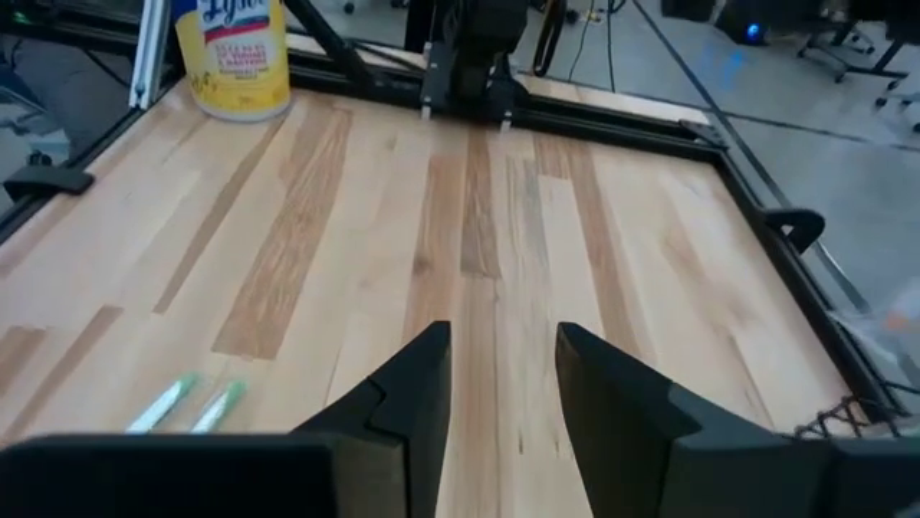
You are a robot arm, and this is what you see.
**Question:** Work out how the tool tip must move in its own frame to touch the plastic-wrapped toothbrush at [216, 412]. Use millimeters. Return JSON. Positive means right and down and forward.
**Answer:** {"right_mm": -170, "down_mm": 143, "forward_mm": 152}

